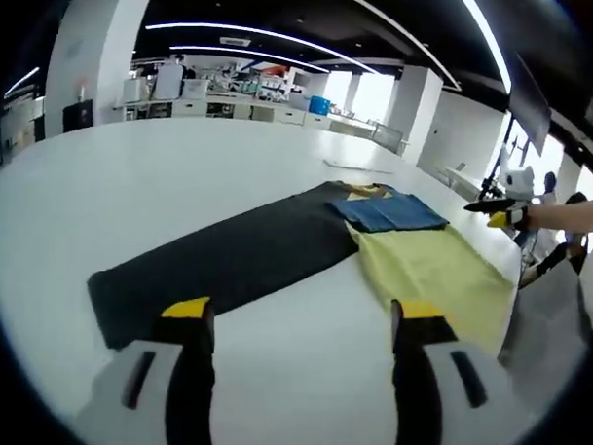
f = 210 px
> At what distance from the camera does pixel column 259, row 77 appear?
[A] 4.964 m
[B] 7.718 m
A
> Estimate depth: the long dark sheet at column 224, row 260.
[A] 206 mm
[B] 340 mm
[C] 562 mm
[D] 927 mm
A
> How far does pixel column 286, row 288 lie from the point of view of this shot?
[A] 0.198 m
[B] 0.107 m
A
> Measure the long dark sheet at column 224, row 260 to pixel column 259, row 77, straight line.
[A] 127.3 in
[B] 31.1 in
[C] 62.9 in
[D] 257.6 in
D
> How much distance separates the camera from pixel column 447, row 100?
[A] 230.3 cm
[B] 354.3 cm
B
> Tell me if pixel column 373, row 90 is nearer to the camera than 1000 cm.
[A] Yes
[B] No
A
